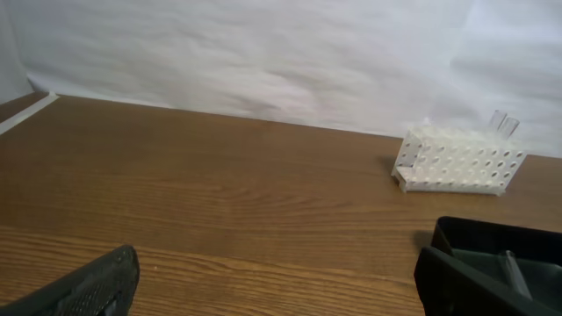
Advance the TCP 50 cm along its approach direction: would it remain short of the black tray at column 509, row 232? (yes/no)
No
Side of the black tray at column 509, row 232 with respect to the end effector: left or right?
right
